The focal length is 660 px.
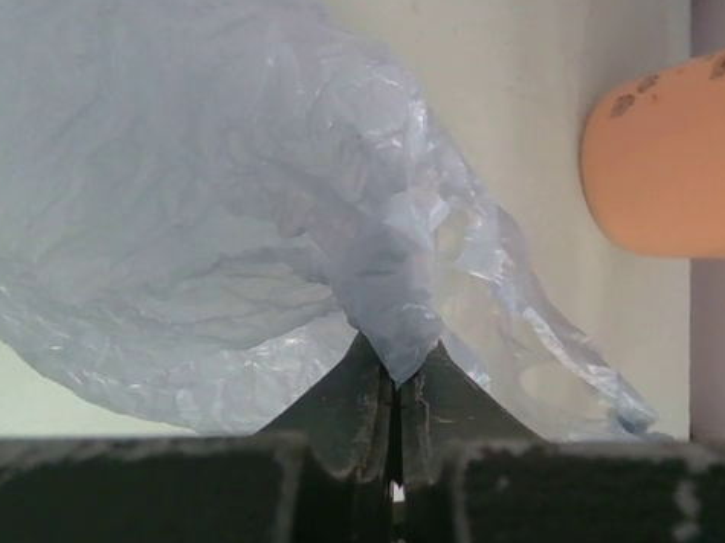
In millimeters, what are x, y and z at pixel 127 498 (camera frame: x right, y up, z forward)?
(-11, -11, 33)

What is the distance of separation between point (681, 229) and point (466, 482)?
27.27 inches

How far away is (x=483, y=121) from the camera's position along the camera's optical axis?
633 millimetres

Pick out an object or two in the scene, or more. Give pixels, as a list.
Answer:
- film (153, 177)

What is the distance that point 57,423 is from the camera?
41.5cm

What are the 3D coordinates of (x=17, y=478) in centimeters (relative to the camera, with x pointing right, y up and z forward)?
(-1.7, -1.0, 3.4)

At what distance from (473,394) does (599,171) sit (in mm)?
663

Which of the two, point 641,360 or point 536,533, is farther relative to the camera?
point 641,360

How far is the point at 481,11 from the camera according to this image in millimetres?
638

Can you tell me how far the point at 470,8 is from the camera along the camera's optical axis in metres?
0.629

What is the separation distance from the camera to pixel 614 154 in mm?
677

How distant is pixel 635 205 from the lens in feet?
2.198

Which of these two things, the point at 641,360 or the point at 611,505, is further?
the point at 641,360

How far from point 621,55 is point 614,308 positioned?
0.315m

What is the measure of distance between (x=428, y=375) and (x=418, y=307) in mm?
23

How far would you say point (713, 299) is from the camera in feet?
2.945

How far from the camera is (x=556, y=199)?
2.283ft
